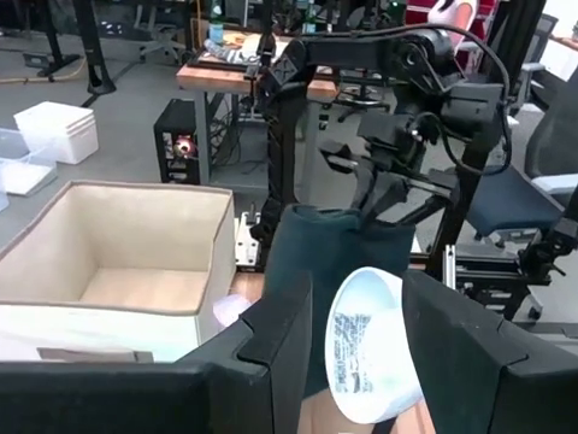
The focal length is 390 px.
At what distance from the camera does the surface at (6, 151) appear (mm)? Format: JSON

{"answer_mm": 2475}

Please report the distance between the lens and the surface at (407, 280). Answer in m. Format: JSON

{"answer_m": 0.099}

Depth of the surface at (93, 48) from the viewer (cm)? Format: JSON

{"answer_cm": 335.3}

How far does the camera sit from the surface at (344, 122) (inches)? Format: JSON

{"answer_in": 135.4}

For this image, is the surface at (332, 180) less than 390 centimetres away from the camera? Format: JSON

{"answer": true}

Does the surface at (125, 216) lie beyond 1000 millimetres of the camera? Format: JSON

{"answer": false}

